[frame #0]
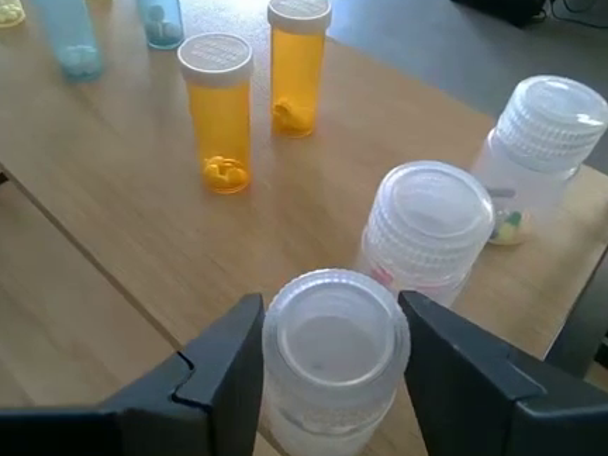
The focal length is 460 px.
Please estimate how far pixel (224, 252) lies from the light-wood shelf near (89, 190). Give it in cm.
roughly 6.9 cm

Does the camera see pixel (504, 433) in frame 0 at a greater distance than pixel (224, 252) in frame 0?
no

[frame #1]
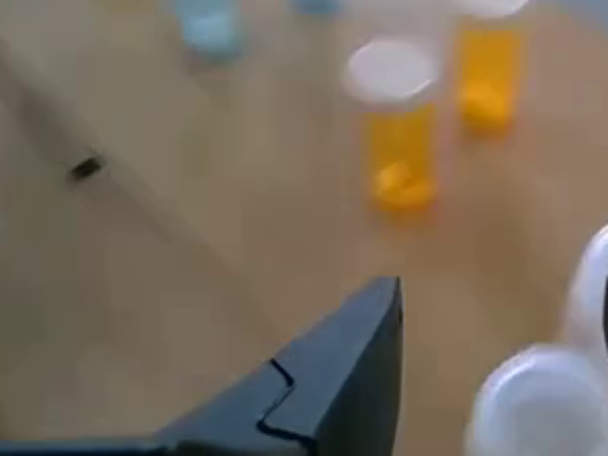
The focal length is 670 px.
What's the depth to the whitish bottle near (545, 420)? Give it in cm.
The depth is 12.8 cm.

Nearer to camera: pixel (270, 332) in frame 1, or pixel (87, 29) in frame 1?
Going with pixel (270, 332) in frame 1.

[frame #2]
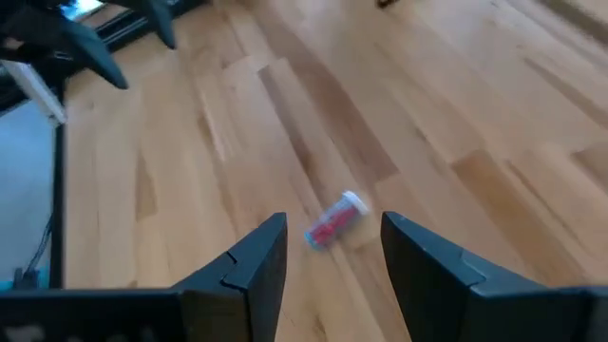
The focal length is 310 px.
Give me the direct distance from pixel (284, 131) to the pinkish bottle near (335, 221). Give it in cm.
I'd say 13.5 cm.

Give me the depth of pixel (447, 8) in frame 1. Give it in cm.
About 29.7 cm.

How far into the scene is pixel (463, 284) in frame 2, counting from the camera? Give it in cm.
The camera is 6.0 cm from pixel (463, 284) in frame 2.

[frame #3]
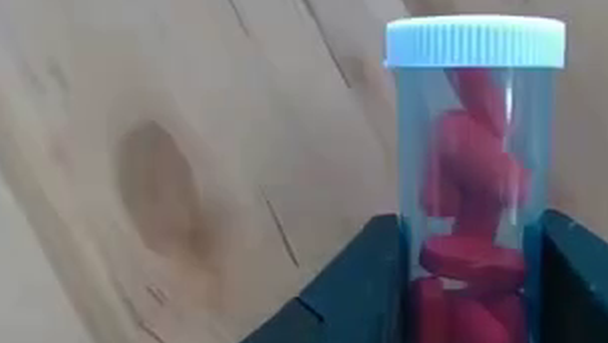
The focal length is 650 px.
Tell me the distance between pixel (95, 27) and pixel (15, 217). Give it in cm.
About 4.6 cm, straight-line.

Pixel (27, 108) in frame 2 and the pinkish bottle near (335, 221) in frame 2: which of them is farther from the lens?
Pixel (27, 108) in frame 2, by depth.

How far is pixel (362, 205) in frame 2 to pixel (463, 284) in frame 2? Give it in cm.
Roughly 23.3 cm.

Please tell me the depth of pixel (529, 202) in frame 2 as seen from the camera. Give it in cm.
It's about 27.2 cm away.

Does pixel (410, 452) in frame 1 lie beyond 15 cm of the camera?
yes

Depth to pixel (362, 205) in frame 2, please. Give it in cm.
The camera is 29.3 cm from pixel (362, 205) in frame 2.

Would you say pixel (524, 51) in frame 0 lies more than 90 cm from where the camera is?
yes

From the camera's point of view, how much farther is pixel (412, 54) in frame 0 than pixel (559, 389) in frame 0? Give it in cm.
By about 206.5 cm.

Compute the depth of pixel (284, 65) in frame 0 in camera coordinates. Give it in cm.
19.8 cm or so.

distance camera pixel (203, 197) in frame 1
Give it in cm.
Around 25.7 cm.

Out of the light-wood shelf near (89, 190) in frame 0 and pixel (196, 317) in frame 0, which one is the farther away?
The light-wood shelf near (89, 190) in frame 0 is farther.

